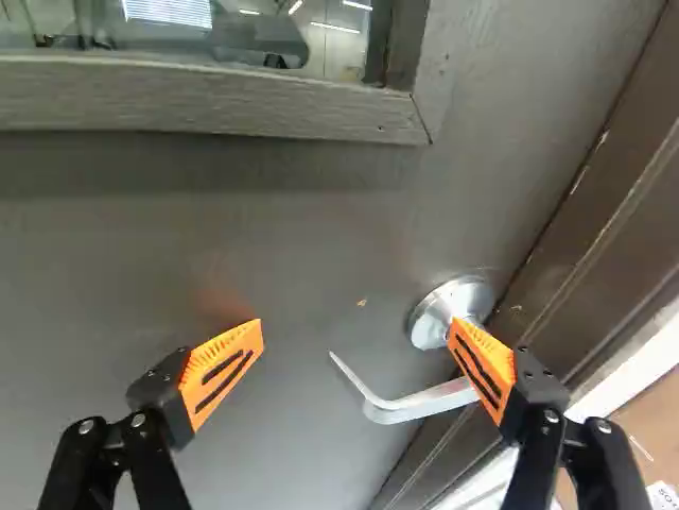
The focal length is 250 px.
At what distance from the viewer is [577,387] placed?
0.678 ft

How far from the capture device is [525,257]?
0.223 meters

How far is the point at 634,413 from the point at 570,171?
942 millimetres

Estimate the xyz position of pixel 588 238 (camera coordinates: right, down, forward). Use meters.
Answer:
(0.174, -0.020, 0.181)

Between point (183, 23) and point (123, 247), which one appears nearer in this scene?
point (183, 23)

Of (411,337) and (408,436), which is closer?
(411,337)

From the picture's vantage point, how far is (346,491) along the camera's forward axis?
0.508 meters

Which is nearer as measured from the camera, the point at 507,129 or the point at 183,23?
the point at 183,23

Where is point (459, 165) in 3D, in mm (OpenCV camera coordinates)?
(65, -59, 148)

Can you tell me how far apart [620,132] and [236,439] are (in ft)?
1.291

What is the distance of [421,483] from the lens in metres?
0.445

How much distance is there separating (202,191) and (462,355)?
17.3 centimetres

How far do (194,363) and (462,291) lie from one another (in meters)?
0.192

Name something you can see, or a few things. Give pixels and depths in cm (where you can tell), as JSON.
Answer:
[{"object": "door handle", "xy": [419, 404], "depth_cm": 16.1}, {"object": "window", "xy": [212, 97]}]

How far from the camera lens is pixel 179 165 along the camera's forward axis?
105 mm

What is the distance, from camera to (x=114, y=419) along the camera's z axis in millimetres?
176

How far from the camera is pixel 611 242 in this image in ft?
0.563

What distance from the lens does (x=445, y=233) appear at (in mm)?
176
